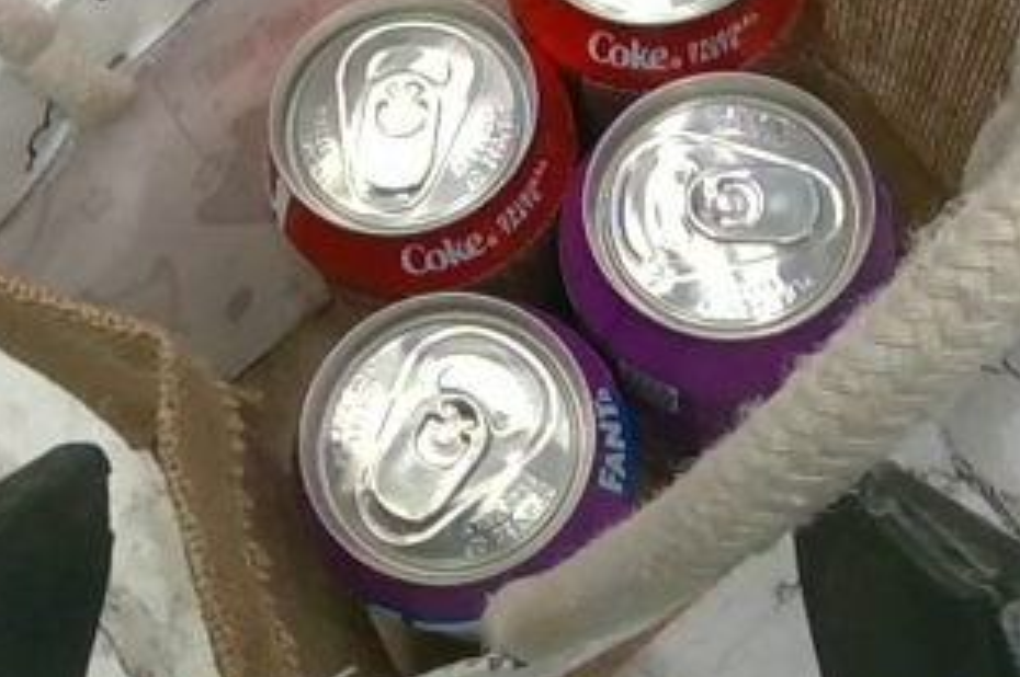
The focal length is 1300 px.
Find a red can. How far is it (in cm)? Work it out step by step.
Pixel: (422, 139)
Opposite edges: (271, 147), (574, 147)
Size in pixels = 574 − 271 = 303 px
Real size ≈ 6.0 cm
Distance from the camera = focal length × real size ÷ size in pixels = 1300 × 6.0 ÷ 303 = 25.7 cm
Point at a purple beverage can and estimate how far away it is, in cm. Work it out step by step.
Pixel: (465, 451)
Opposite edges: (324, 552), (585, 346)
Size in pixels = √((585 − 324)² + (552 − 346)²) = 333 px
Real size ≈ 6.0 cm
Distance from the camera = focal length × real size ÷ size in pixels = 1300 × 6.0 ÷ 333 = 23.4 cm
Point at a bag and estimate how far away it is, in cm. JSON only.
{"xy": [87, 221], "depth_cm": 26.4}
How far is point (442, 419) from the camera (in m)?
0.235
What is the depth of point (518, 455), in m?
0.232
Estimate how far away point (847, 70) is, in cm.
31.1
